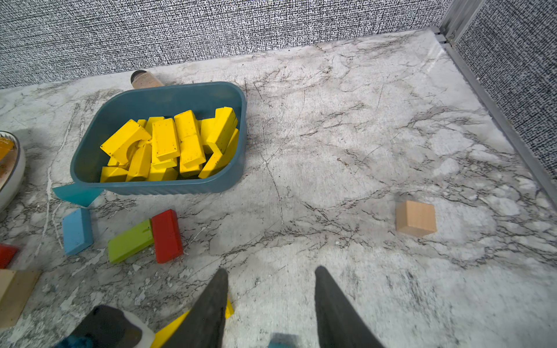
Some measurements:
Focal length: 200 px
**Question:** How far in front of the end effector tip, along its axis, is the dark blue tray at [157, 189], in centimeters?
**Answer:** 16.0 centimeters.

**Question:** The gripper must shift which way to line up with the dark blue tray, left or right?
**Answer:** Left.

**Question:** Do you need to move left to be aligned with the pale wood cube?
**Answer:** Nope.

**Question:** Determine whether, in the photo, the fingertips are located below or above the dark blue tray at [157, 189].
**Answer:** Below.

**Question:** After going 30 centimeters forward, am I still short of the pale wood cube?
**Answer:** Nope.

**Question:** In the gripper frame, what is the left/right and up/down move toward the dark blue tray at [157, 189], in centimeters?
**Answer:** Left by 15.6 centimeters, then down by 5.3 centimeters.

